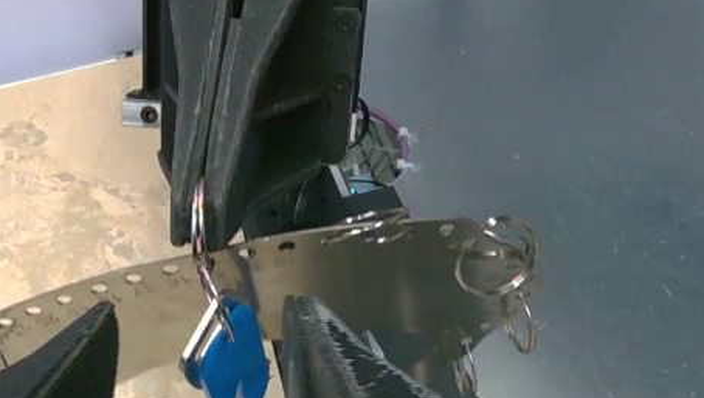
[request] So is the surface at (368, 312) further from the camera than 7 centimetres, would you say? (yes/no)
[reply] yes
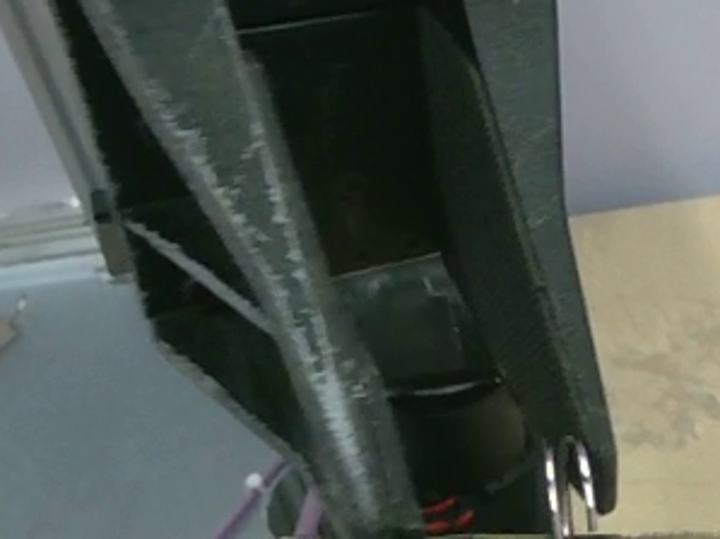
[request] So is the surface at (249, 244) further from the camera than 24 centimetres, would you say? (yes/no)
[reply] no
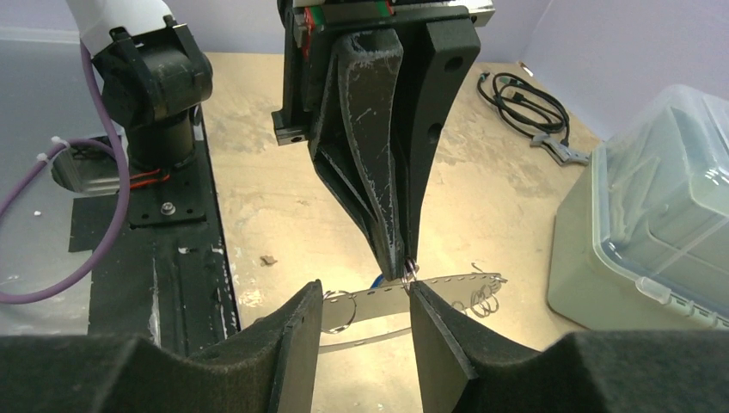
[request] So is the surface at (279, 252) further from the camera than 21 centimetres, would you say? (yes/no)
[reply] yes
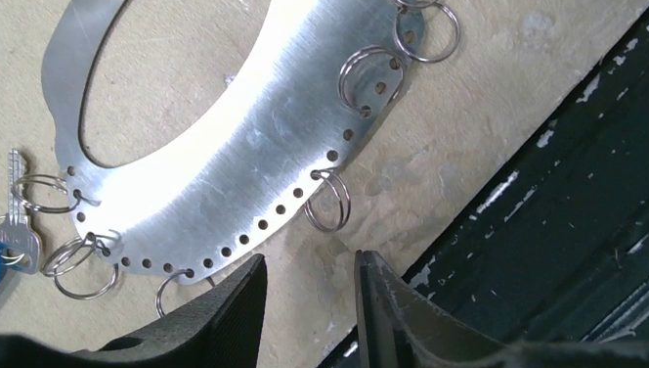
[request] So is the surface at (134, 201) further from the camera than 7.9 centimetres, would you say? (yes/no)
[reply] yes
